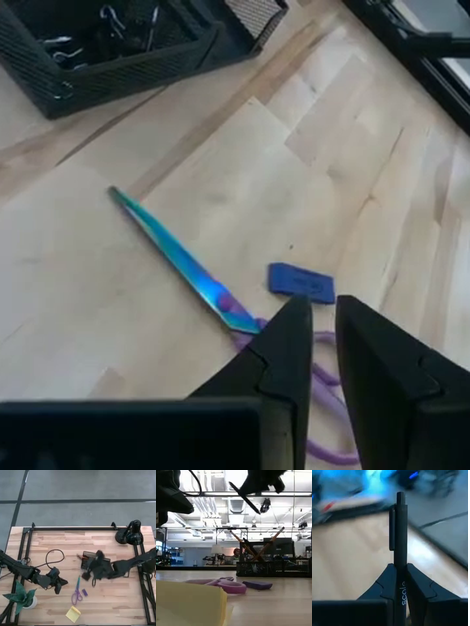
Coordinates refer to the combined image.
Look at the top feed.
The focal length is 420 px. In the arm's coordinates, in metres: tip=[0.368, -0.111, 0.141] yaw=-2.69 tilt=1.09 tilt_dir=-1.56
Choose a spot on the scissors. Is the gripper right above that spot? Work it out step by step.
Scissors: at (192, 274)
Spot straight below the gripper: (129, 402)
Error right in the picture ≈ 0.019 m
Error up in the picture ≈ 0.071 m
Picture right, in the arm's axes = (cos(yaw), sin(yaw)) = (cos(-2.69), sin(-2.69)) = (-0.900, -0.436)
Picture up, in the arm's axes = (-sin(yaw), cos(yaw)) = (0.436, -0.900)
Move = error right × picture right + error up × picture up = 0.019 × (-0.900, -0.436) + 0.071 × (0.436, -0.900) = (0.014, -0.072) m
New position = tip + move = (0.368, -0.111) + (0.014, -0.072) = (0.382, -0.183) m
Length of the move = √(0.014² + (-0.072)²) = 0.073 m
Lined up (within 0.02 m)? 0.073 ≥ 0.02, so no
